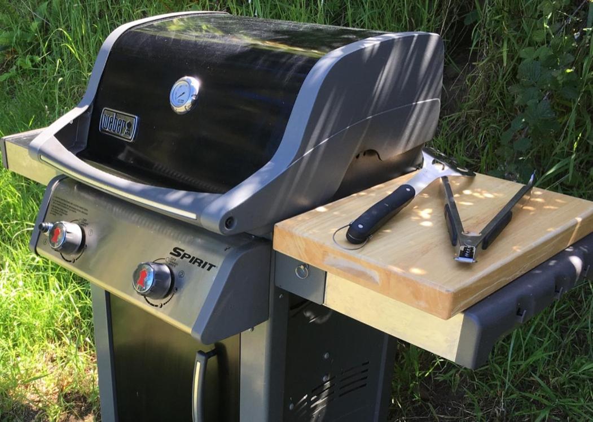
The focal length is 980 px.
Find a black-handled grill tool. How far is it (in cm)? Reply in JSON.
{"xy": [404, 195], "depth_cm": 172.9}
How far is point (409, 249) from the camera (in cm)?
161.8
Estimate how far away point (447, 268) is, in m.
1.557
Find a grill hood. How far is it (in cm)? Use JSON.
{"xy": [248, 116], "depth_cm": 177.2}
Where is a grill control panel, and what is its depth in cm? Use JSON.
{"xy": [155, 260], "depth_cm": 179.5}
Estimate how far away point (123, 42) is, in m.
2.045
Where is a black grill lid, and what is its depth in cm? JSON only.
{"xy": [223, 100], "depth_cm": 180.5}
